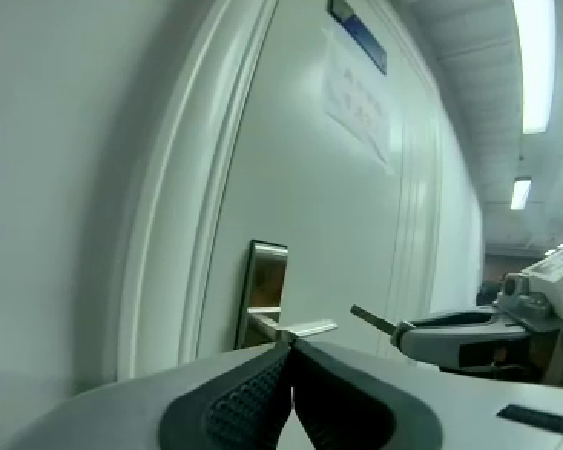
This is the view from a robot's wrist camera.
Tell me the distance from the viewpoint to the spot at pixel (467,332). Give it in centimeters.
~14.5 cm.
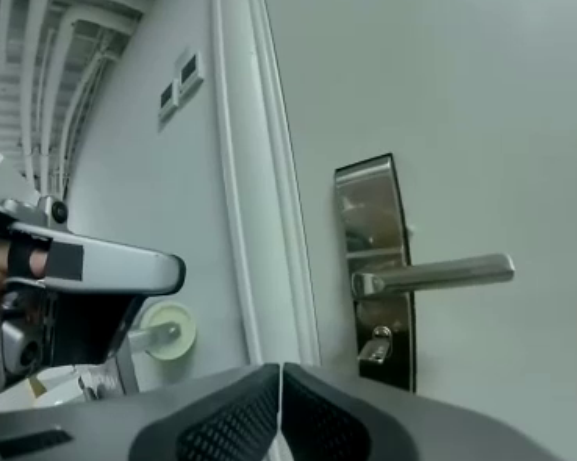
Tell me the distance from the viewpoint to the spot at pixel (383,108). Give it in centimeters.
~24.8 cm.
